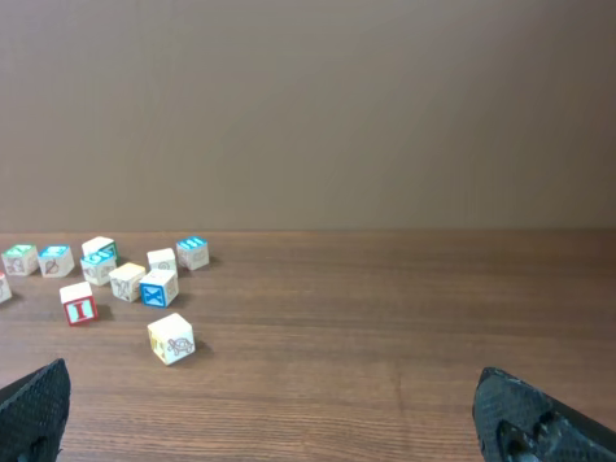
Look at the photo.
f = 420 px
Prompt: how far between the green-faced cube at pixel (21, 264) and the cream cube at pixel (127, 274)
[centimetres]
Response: 16.9 cm.

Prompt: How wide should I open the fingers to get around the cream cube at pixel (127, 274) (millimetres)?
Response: 36 mm.

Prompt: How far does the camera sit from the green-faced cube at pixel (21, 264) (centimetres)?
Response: 53.3 cm.

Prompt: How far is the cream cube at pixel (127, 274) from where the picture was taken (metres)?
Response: 0.472 m.

